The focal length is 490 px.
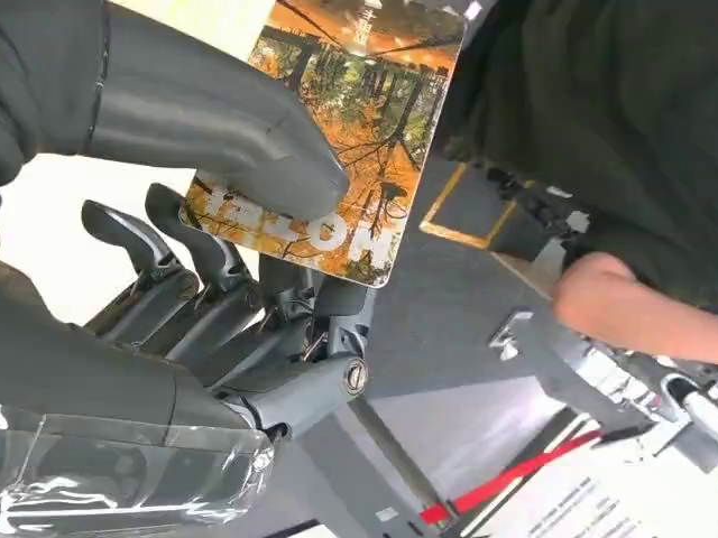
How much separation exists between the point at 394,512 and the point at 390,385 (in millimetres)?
1719

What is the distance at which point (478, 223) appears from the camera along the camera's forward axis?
244.1cm

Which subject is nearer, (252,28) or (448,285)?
(252,28)

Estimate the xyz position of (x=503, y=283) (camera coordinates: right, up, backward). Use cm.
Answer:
(87.8, -8.7, -303.4)

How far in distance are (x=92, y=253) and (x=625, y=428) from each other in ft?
10.618

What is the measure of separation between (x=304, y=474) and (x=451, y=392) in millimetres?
2512

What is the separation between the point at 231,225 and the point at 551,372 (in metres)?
3.481

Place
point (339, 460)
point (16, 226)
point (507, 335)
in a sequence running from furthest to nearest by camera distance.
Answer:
point (507, 335) > point (339, 460) > point (16, 226)

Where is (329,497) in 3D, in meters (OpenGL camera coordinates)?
(-0.080, -0.599, -1.257)

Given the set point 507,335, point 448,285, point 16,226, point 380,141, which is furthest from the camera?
point 507,335

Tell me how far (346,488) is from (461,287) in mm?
1677

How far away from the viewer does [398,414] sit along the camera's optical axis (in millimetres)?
3321

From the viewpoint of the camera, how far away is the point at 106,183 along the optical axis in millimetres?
406

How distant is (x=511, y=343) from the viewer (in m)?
3.636

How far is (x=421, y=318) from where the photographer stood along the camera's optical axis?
270.0 centimetres

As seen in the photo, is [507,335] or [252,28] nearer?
[252,28]

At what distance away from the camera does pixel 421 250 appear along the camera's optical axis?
2.299 m

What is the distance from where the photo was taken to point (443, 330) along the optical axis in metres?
2.952

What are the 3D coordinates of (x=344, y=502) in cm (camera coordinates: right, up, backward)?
(-3.8, -59.9, -123.1)

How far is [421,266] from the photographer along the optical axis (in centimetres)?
237.9

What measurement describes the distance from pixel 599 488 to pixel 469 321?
4465 millimetres

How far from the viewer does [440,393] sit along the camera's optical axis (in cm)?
354.0

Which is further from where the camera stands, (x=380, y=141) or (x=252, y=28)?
(x=252, y=28)
